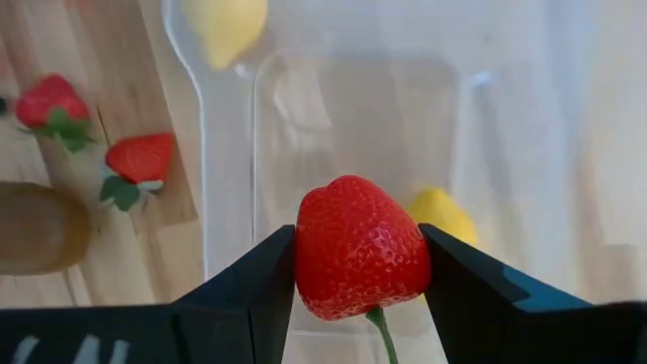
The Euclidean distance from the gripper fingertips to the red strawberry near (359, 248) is twenty-three millimetres.
